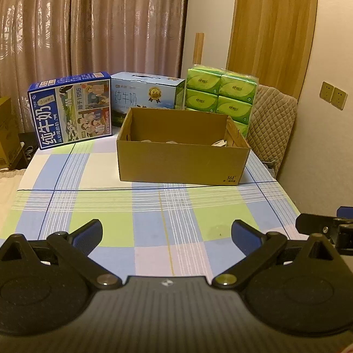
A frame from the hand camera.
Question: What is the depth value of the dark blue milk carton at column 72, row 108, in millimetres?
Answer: It's 563 millimetres away.

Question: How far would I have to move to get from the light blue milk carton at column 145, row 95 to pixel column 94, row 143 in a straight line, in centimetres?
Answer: It comes to 24.3 centimetres.

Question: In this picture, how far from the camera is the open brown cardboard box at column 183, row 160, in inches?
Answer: Estimated at 19.4 inches.

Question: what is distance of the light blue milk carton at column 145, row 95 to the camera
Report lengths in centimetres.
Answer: Roughly 64.6 centimetres.

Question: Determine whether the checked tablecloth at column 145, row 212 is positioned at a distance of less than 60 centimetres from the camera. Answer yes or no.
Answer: Yes

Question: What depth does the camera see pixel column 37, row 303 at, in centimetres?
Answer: Roughly 4.0 centimetres from the viewpoint.

